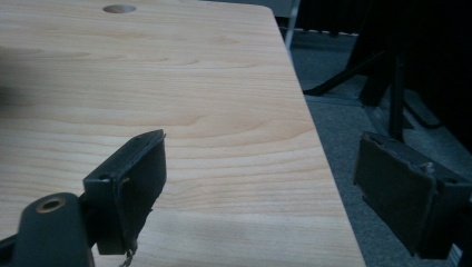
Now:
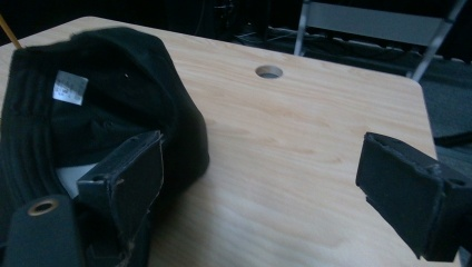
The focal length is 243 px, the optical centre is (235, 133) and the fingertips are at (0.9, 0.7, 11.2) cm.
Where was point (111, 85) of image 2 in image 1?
out of view
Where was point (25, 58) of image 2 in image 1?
out of view
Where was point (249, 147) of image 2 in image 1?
[89, 65]
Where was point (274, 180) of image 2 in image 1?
[120, 86]
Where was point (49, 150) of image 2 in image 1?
out of view
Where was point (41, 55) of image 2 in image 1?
out of view
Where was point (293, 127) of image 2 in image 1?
[145, 44]
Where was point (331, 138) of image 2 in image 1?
[188, 47]
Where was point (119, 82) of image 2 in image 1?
out of view
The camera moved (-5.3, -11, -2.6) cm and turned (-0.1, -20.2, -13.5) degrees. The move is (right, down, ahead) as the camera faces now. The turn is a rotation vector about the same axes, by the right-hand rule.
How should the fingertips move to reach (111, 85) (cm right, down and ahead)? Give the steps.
Same point in image 1: out of view, so can't triangulate
Depth by eye ≈ 26.5 cm
Right of the camera = (x - centre x) · depth / focal length = (111 - 235) · 26.5 / 243 = -13.5 cm
Down from the camera = (y - centre y) · depth / focal length = (85 - 133) · 26.5 / 243 = -5.2 cm
From the fingertips = (right, down, depth) - fingertips = (-13.5, -5.2, 26.5) - (0.9, 0.7, 11.2) = (-14.4, -5.9, 15.3) cm
Between the fingers? no
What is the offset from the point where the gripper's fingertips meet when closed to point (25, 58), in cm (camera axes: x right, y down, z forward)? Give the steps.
Same point in image 1: out of view, so can't triangulate
Depth by eye ≈ 23.1 cm
Right of the camera ≈ -20.2 cm
Down from the camera ≈ -7.2 cm
From the fingertips = (right, down, depth) - fingertips = (-20.2, -7.2, 23.1) - (0.9, 0.7, 11.2) = (-21.1, -7.9, 11.9) cm
Between the fingers? no
